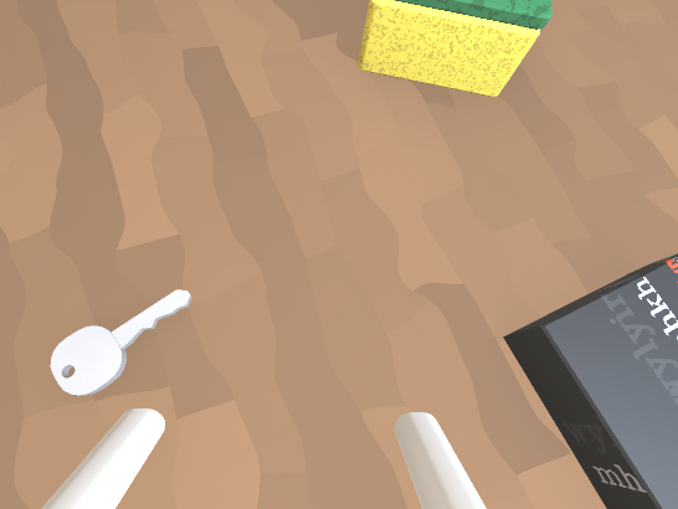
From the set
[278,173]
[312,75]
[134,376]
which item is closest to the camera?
[134,376]

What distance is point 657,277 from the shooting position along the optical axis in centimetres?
13.1

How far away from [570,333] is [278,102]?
144 millimetres

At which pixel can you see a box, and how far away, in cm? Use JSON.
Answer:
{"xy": [638, 402], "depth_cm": 11.4}

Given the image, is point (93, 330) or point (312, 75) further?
point (312, 75)

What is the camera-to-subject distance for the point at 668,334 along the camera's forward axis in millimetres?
124

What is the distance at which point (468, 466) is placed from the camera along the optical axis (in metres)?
0.121

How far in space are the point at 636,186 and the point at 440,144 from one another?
0.089 meters

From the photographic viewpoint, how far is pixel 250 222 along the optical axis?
144mm

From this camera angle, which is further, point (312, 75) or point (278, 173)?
point (312, 75)

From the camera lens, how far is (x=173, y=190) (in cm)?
14.5

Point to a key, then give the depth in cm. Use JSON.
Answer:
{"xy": [106, 348], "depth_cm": 11.6}

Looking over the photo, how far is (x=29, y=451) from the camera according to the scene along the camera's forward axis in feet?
0.345

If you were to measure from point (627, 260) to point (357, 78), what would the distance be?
14.0 cm

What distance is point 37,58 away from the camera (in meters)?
0.160

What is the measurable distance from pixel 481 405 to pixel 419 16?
0.149 meters

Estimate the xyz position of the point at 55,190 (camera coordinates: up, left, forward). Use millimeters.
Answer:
(25, 110, 138)

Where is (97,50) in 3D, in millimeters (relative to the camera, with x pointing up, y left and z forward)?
(92, 110, 166)

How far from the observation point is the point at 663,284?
0.428 feet
